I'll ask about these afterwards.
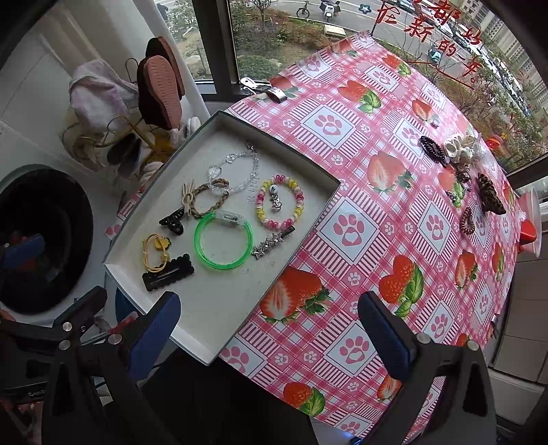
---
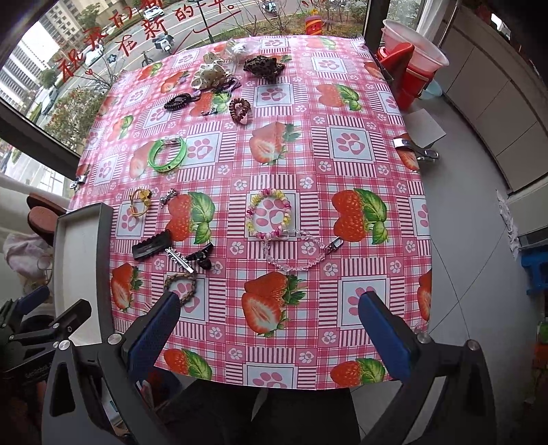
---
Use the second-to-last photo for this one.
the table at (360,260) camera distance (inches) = 11.0
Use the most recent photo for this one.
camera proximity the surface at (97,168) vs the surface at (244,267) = surface at (244,267)
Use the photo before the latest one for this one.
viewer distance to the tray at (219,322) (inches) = 10.3
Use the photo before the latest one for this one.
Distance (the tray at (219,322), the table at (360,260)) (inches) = 8.4
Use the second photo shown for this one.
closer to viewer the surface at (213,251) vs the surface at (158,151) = surface at (213,251)
